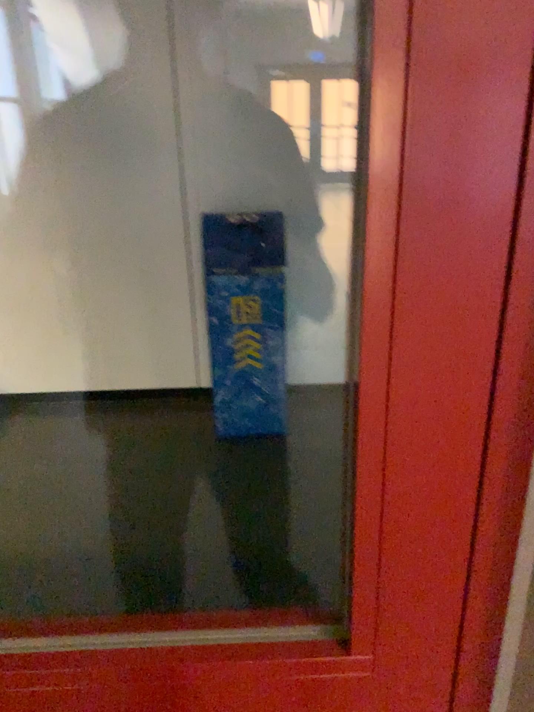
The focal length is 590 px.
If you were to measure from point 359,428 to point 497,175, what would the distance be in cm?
19

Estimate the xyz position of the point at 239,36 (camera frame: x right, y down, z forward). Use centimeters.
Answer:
(-12, -144, 272)

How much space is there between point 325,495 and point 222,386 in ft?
5.14

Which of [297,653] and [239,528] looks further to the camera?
[239,528]

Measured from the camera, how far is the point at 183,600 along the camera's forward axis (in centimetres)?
197

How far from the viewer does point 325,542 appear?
2258 millimetres

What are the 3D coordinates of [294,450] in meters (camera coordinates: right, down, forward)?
(0.14, 0.49, 2.85)

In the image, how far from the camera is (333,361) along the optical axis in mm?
3285

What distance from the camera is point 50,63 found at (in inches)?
108

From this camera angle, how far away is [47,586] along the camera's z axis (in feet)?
6.71

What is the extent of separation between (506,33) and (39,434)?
3.10 metres

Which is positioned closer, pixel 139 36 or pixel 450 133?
pixel 450 133

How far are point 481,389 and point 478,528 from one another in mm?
121

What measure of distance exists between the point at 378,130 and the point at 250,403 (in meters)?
0.82

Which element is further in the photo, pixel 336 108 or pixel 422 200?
pixel 336 108

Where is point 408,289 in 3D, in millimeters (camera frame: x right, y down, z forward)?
(92, -38, 380)

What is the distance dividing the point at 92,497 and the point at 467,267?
2.43 metres

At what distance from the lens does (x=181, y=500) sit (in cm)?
251

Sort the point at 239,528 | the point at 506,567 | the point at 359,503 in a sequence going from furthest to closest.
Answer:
the point at 239,528
the point at 506,567
the point at 359,503

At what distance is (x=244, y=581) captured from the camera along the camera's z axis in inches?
81.2

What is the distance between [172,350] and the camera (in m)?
1.05

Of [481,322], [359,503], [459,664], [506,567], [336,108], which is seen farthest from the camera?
[336,108]

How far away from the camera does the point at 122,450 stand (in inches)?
113
